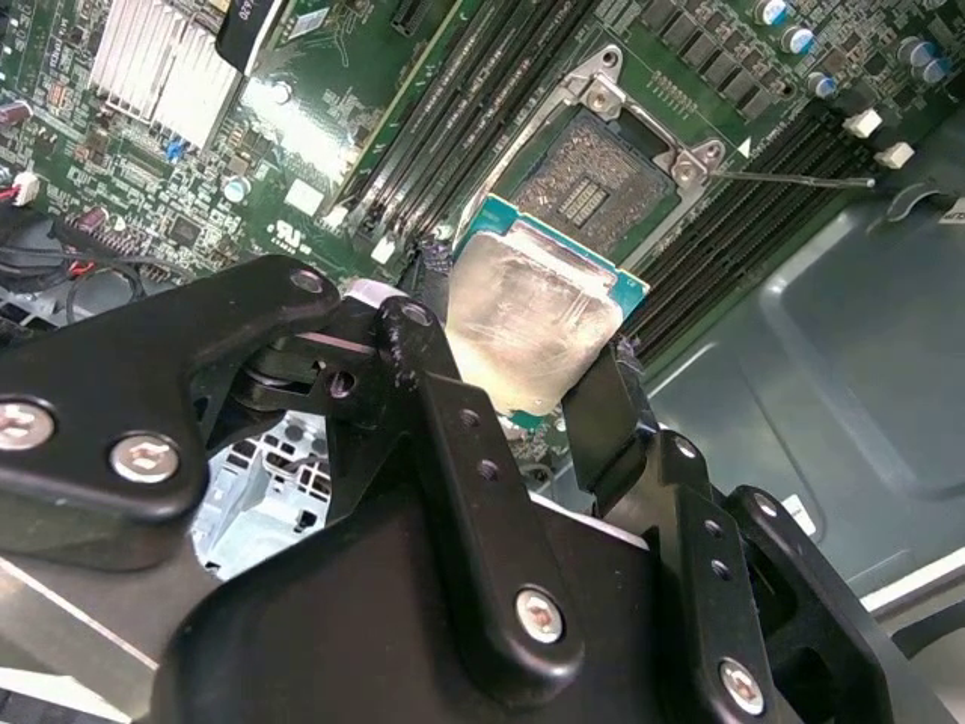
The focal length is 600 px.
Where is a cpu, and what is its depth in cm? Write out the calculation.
Location: (536, 323)
Edges: (450, 275), (593, 360)
Apparent span = sqrt((593 - 450)**2 + (360 - 275)**2) = 166 px
Actual span ~ 4.1 cm
Depth = focal length * actual span / apparent span = 600 * 4.1 / 166 = 14.8 cm
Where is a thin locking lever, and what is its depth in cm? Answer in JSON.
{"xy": [792, 180], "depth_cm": 24.0}
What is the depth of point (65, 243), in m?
0.26
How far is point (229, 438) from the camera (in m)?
0.10
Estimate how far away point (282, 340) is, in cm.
9.8
